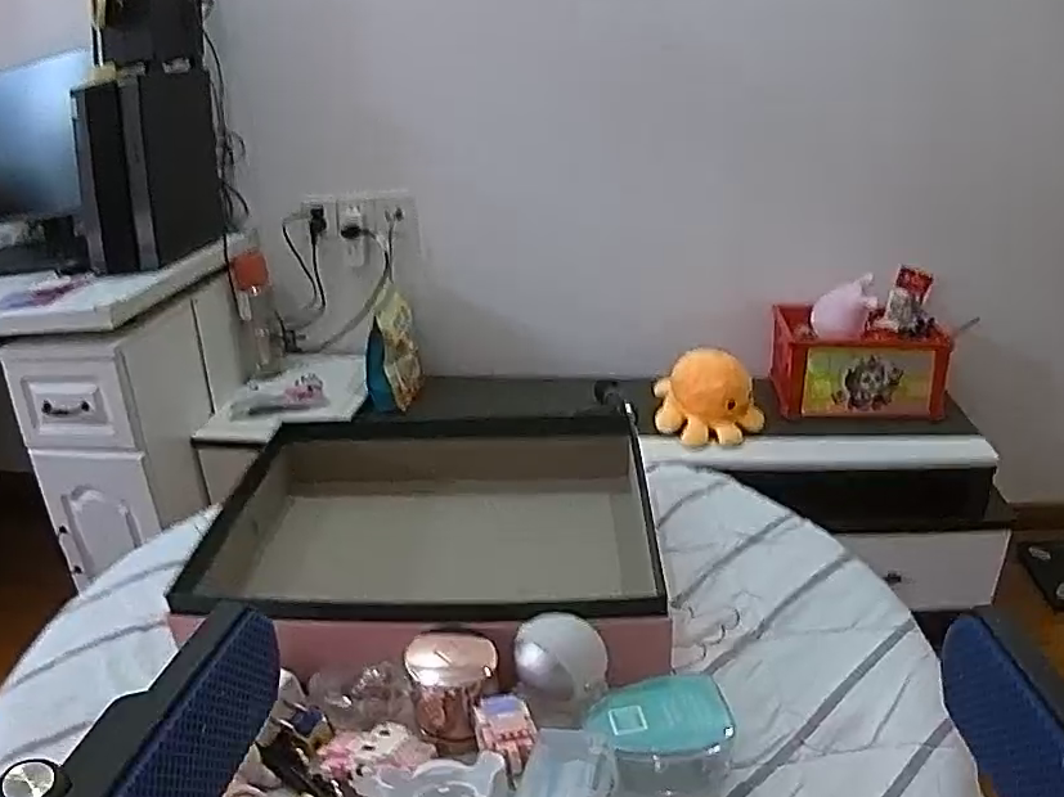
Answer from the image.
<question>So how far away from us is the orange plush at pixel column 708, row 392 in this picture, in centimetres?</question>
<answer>134.5 cm</answer>
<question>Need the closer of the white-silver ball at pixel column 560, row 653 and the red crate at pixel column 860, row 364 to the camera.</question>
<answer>the white-silver ball</answer>
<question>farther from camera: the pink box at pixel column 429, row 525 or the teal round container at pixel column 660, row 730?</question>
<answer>the pink box</answer>
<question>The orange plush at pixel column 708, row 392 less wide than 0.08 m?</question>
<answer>nope</answer>
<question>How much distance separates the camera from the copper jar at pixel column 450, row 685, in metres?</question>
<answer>0.348 m</answer>
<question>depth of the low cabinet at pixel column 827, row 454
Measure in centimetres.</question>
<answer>130.7 cm</answer>
